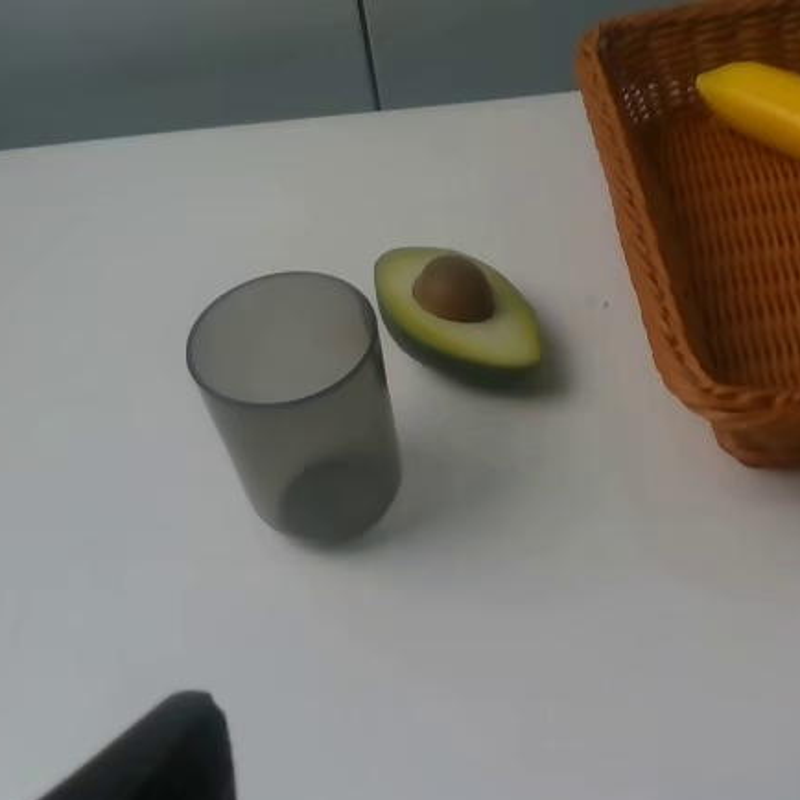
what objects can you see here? A grey translucent cup, a halved avocado, a brown wicker basket, a yellow banana-like item and a dark gripper tip on a white table.
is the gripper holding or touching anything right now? Nothing visible
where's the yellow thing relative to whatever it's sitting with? The yellow item is in the brown wicker basket.
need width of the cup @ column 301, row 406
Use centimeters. 6.7
